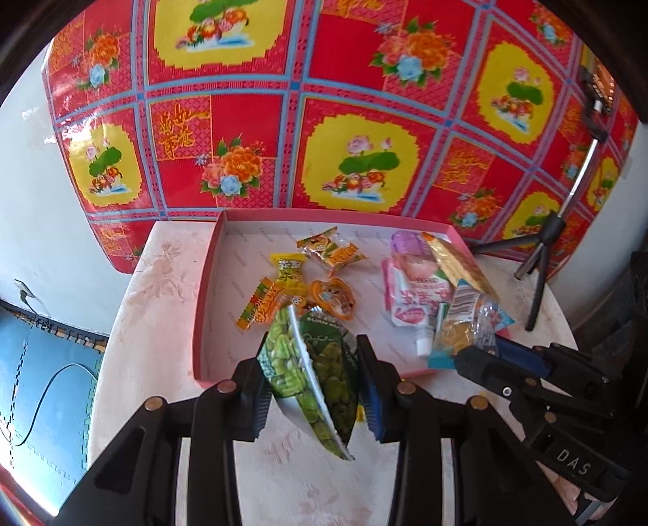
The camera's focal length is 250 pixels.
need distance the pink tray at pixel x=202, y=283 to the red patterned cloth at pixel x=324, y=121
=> ~7in
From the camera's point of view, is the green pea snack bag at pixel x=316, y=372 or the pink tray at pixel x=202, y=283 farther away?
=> The pink tray is further away.
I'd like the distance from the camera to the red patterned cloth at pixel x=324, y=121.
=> That's 7in.
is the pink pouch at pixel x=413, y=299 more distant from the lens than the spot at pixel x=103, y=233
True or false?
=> False.
